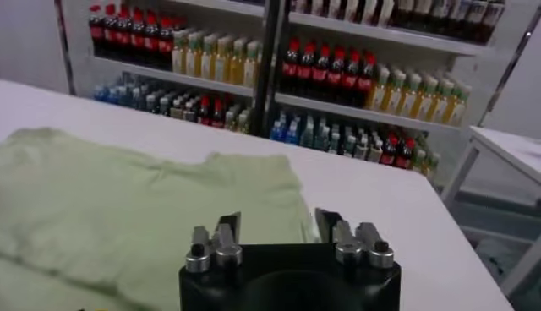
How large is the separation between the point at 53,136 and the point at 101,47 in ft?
3.603

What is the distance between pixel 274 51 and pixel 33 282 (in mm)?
1107

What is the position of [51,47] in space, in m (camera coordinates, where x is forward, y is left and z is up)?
(2.007, 1.627, 0.797)

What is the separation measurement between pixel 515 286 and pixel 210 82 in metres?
1.363

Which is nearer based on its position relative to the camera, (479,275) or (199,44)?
(479,275)

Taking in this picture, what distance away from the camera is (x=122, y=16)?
1342 millimetres

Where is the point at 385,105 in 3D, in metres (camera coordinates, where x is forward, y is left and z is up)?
(1.306, -0.531, 0.244)

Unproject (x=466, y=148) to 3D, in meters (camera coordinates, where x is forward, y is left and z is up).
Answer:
(1.158, -0.813, 0.036)

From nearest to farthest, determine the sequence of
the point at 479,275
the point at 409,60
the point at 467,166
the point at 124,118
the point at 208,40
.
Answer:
the point at 479,275
the point at 124,118
the point at 467,166
the point at 208,40
the point at 409,60

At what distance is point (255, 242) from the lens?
38.3cm

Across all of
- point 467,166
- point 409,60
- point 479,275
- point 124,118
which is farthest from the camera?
point 409,60

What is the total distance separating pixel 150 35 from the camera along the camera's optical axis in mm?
1333

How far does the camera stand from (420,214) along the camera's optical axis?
505 mm

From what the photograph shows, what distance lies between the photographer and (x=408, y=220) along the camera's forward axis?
0.484m

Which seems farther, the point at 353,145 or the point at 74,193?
the point at 353,145

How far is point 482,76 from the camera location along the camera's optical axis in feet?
3.967

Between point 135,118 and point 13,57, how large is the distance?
7.476 ft

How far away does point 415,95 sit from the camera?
4.150 feet

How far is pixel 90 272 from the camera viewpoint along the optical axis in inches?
11.84

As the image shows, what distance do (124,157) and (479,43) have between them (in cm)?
143.2

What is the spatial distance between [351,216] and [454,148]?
1147mm

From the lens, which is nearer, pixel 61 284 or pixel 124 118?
pixel 61 284

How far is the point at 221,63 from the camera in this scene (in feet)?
4.389
